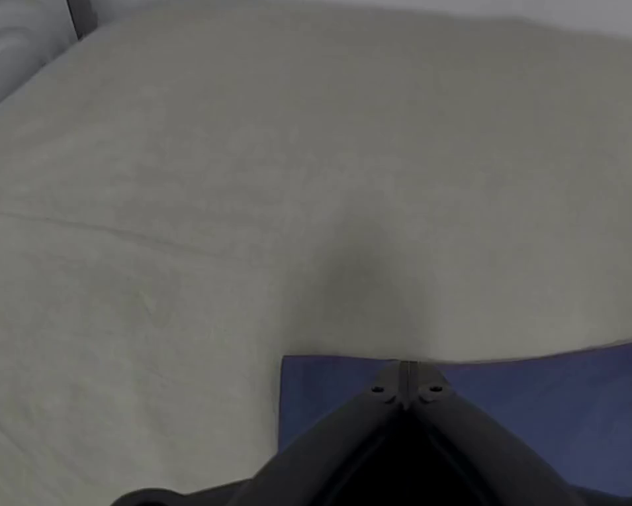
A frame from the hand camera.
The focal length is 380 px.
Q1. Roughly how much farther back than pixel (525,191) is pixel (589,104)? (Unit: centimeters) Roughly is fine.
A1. 9

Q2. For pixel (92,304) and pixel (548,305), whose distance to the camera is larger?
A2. pixel (92,304)

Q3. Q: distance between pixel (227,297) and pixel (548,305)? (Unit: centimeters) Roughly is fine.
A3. 24

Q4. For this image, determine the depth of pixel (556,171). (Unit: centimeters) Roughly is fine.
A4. 33

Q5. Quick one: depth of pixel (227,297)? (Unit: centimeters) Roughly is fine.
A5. 28

